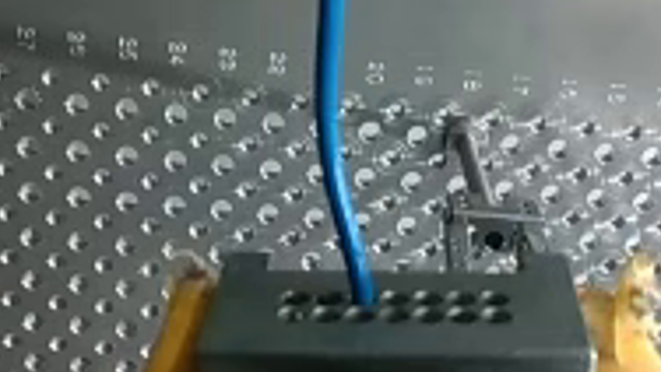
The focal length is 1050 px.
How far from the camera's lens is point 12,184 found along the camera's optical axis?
45.3cm

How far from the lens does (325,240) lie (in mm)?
456

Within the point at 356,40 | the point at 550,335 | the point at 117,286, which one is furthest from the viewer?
the point at 117,286

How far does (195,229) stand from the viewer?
0.459 m

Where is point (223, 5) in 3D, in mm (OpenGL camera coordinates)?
(-42, 71, -426)

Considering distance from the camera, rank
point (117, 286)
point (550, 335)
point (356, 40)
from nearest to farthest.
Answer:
point (550, 335)
point (356, 40)
point (117, 286)

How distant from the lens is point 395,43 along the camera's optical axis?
0.429 m

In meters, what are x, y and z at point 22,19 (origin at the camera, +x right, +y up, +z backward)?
(-0.121, 0.066, -0.431)

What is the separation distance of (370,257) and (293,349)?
0.345 metres

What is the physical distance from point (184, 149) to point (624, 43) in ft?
0.609

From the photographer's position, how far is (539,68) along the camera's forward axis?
42.9cm

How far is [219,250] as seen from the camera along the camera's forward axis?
0.459 meters

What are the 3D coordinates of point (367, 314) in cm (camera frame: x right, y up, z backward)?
(0.4, -1.5, -12.1)

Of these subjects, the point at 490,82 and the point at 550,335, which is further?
the point at 490,82

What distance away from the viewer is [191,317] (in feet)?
0.424

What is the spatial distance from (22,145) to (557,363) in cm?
37.0

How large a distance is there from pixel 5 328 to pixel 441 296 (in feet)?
1.272

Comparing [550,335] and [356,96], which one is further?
[356,96]

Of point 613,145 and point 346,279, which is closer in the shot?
point 346,279

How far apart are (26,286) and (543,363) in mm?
388

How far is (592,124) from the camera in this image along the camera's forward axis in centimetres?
43.6

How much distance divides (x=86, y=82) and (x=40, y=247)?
0.077m

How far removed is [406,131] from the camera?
44.0 centimetres
